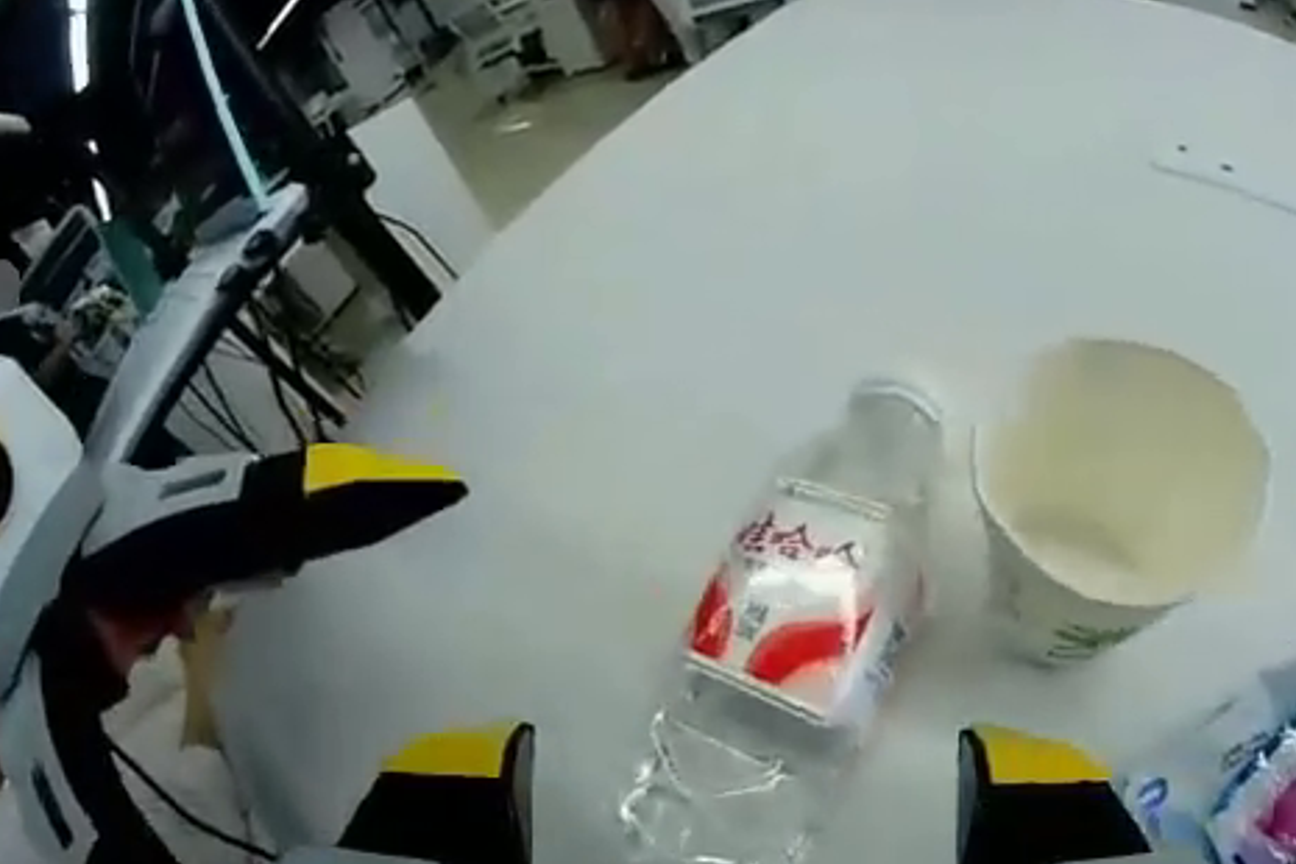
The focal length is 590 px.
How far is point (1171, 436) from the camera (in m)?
0.118
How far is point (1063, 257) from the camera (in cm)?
24.3
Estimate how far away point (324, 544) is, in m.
0.135
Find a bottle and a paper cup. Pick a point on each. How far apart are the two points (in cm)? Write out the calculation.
Bottle: pixel (812, 603), depth ≈ 13.5 cm
Paper cup: pixel (1121, 491), depth ≈ 14.5 cm
Difference across the image ≈ 9.7 cm
Depth difference = 14.5 - 13.5 = 1.0 cm
Distance = √(difference across the image² + depth difference²) = √(9.7² + 1.0²) = 9.8 cm
